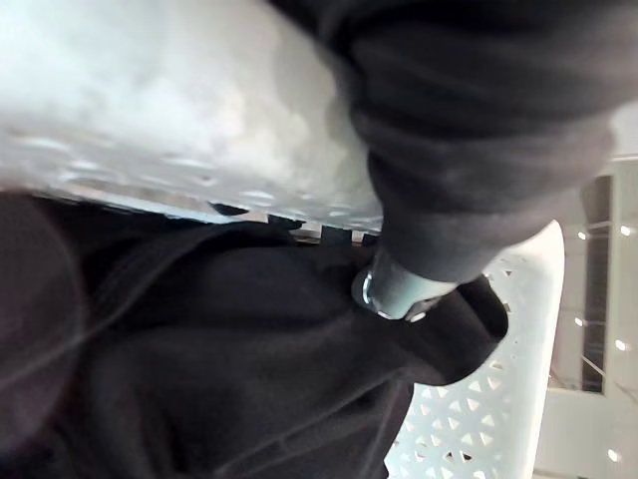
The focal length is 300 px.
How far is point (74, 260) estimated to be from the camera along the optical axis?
9.3cm

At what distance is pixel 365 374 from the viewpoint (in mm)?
104

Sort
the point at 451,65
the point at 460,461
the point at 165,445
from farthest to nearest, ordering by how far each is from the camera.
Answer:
the point at 460,461, the point at 165,445, the point at 451,65

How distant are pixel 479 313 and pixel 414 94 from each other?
0.103 meters

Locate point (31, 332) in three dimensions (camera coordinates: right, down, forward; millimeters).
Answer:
(-82, 23, 82)

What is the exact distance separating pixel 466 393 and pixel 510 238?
179 millimetres

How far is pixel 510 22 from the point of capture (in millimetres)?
40

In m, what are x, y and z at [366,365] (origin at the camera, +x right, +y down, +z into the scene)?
(0.014, 0.041, 0.105)

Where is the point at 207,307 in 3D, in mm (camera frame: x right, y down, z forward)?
(-39, 20, 99)

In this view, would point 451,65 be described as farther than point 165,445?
No

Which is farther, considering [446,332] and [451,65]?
[446,332]

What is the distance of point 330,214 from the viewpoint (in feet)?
0.299

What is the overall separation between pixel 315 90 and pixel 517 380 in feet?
0.703

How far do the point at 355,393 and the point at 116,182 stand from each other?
0.096m

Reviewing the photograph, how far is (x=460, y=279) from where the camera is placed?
0.075m

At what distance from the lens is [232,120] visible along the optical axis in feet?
0.198

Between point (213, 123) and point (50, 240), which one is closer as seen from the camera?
point (213, 123)

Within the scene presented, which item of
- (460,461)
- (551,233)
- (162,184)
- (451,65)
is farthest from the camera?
(460,461)

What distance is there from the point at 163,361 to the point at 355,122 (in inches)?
3.57

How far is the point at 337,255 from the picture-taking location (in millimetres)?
111

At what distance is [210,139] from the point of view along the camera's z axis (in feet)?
0.202

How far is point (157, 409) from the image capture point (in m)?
0.095
